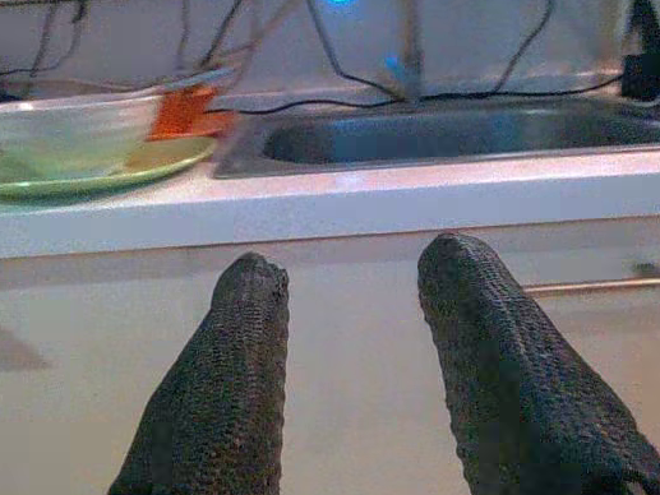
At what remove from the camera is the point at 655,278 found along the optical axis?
43.4 cm

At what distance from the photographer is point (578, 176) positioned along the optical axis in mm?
395

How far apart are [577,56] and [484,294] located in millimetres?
957

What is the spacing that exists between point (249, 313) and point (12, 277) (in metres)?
0.402

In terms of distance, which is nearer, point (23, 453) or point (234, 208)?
point (234, 208)

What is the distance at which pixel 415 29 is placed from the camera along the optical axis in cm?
80.2

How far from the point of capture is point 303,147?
772 millimetres

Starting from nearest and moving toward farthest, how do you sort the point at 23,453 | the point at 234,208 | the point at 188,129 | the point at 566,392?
the point at 566,392, the point at 234,208, the point at 23,453, the point at 188,129

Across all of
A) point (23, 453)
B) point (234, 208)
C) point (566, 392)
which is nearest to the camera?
point (566, 392)

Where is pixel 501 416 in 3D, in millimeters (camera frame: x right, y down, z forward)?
(22, 22, 67)

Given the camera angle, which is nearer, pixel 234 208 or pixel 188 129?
pixel 234 208

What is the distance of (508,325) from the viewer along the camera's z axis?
72mm

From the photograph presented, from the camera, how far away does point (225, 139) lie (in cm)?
66.0

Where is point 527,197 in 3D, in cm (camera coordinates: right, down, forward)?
(15.0, -3.8, 39.5)

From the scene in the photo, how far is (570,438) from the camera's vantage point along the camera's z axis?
58 mm

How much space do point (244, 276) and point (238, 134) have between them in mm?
618

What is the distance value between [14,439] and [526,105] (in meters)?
0.796

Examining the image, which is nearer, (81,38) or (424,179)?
(424,179)

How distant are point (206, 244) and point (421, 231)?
0.166 m

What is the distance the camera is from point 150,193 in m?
0.414

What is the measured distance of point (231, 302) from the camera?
83 millimetres

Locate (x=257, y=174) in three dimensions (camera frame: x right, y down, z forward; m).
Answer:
(-0.063, -0.063, 0.445)

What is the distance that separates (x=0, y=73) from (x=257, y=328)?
96.6cm
